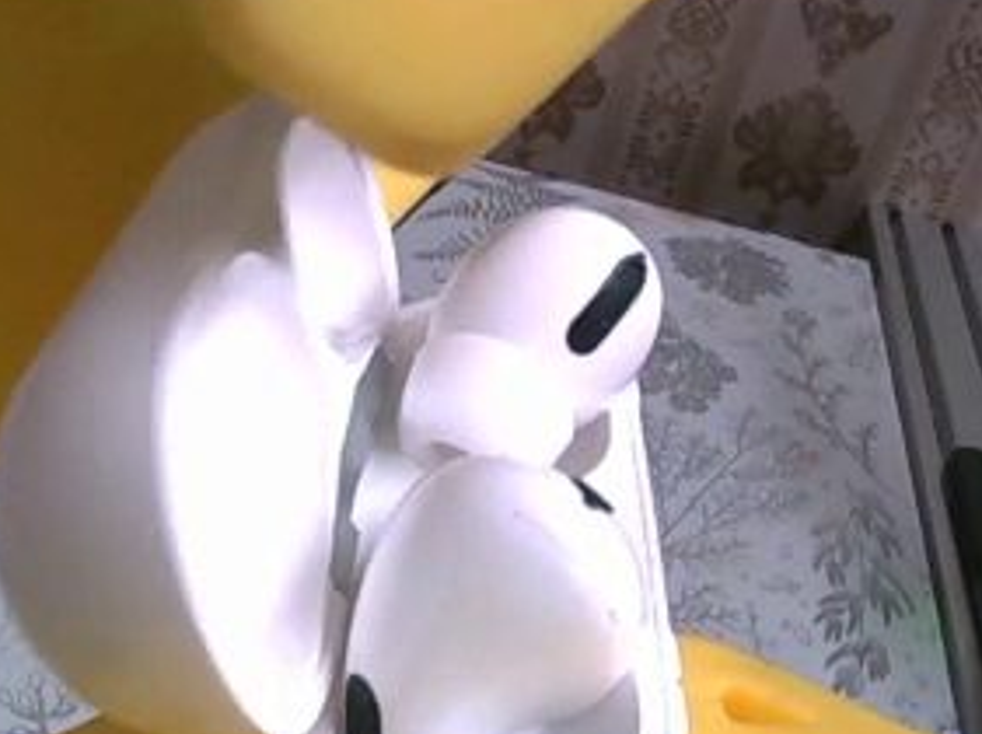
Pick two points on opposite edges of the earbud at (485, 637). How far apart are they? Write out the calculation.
Physical size: about 1.4 cm
Opposite edges: (361, 596), (620, 682)
Apparent size = sqrt((620 - 361)^2 + (682 - 596)^2) = 273 px
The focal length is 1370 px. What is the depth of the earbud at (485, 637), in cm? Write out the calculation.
Distance from the camera = focal length * physical size / apparent size = 1370 * 1.4 / 273 = 7.0 cm
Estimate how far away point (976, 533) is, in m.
0.505
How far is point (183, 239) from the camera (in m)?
0.074
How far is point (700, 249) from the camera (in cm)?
66.0
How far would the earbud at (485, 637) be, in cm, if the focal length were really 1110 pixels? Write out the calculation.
Distance from the camera = focal length * physical size / apparent size = 1110 * 1.4 / 273 = 5.7 cm
